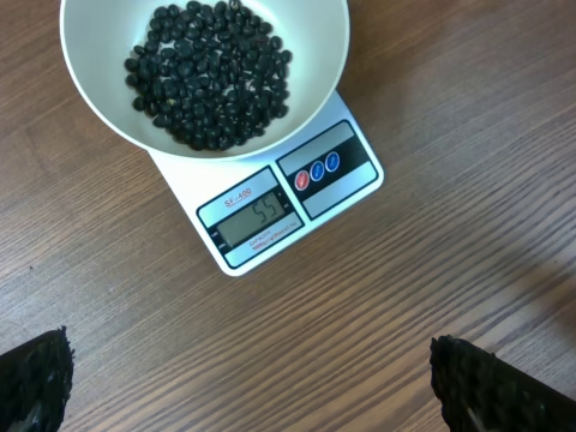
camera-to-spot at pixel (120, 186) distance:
31 centimetres
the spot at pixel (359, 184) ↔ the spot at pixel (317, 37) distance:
11 centimetres
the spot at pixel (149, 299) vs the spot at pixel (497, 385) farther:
the spot at pixel (149, 299)
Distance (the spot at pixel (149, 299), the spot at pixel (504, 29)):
39 centimetres
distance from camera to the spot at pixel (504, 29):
37 centimetres
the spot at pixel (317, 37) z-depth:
27 centimetres
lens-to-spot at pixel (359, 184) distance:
32 centimetres
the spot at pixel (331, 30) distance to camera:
25 centimetres
